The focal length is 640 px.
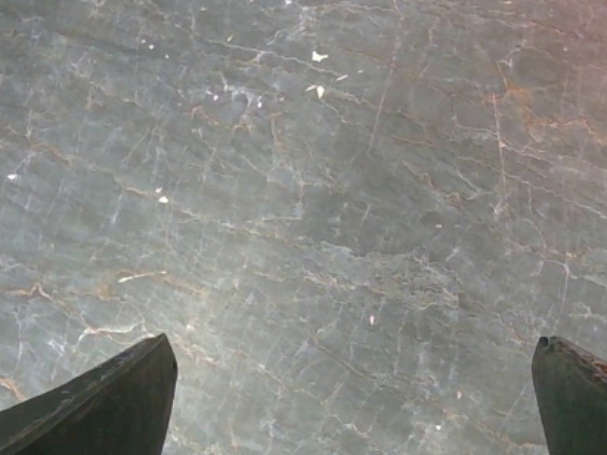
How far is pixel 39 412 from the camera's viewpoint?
3.88 inches

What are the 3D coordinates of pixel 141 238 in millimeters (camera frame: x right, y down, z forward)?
(-108, 8, 441)

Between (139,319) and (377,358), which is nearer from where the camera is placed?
(377,358)

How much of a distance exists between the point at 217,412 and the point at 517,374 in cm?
19.3

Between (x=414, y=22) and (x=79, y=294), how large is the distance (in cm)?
29.2

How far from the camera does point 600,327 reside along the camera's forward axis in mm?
385

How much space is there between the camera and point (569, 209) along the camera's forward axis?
0.403m

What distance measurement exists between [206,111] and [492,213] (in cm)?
20.6

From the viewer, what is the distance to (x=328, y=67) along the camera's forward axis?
44.6 centimetres

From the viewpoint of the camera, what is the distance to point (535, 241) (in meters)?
0.402

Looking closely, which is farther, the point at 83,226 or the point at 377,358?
the point at 83,226

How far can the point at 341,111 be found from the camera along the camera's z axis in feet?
1.438

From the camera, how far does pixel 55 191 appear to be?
17.98 inches

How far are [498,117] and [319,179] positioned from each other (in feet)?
0.413

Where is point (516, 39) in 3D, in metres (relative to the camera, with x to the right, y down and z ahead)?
(0.145, -0.127, 0.431)

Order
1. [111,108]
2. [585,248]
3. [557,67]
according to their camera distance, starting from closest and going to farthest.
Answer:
1. [585,248]
2. [557,67]
3. [111,108]

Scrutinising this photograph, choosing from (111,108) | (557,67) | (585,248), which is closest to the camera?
(585,248)

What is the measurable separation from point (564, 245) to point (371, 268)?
0.412ft

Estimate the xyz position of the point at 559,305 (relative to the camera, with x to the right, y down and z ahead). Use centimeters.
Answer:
(16.3, 4.9, 39.2)

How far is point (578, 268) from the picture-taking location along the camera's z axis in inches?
15.53

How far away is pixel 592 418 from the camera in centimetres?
10.6

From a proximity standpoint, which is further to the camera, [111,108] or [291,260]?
[111,108]

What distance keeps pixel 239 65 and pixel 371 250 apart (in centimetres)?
15.8
